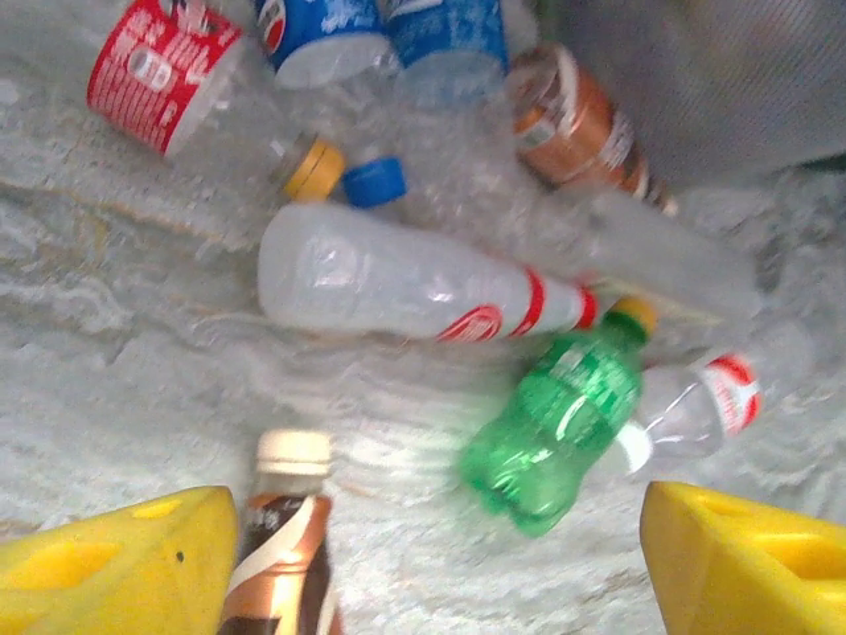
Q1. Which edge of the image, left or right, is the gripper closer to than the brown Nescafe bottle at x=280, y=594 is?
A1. right

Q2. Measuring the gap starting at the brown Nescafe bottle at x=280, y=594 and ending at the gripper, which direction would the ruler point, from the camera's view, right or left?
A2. right

